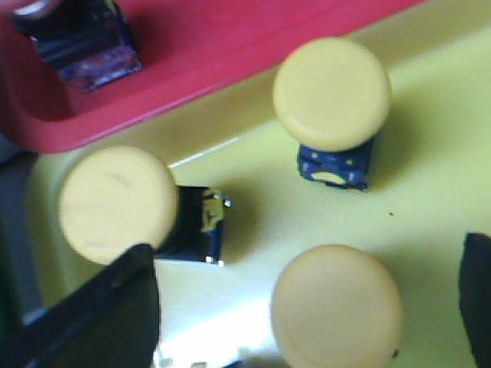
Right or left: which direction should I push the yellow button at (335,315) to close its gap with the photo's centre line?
left
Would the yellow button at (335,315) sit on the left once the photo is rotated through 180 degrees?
yes
